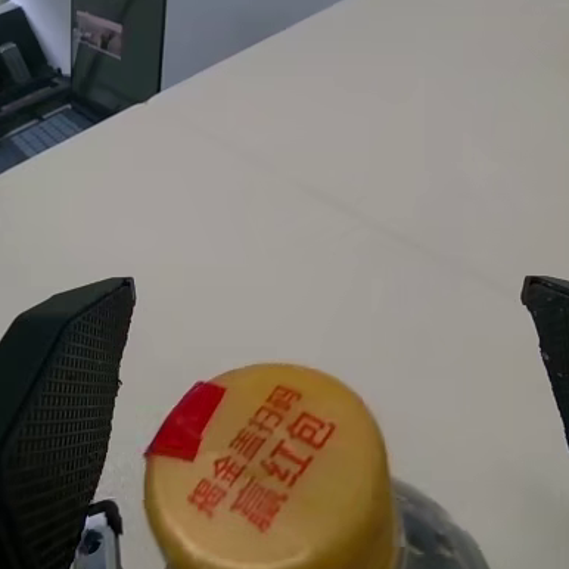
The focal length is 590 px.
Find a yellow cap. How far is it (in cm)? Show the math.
Position in the image: (271, 482)
Opposite edges: (145, 479), (388, 479)
Size in the image = 388 - 145 = 243 px
Physical size ≈ 3.3 cm
Depth = focal length · physical size / size in the image = 590 · 3.3 / 243 = 8.0 cm
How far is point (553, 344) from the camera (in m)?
0.094
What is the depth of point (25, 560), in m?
0.063
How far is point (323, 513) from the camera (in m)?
0.071
